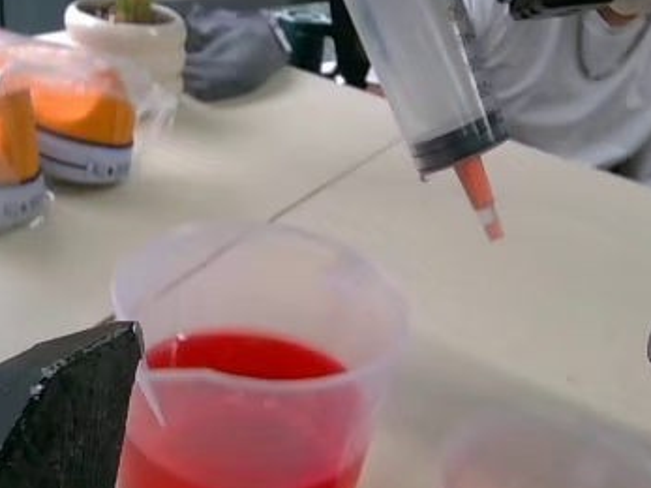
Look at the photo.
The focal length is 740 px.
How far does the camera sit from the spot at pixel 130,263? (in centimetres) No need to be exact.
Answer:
25 cm or so.
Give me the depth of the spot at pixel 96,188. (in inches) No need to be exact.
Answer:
19 in.
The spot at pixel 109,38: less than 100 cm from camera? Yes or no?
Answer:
yes
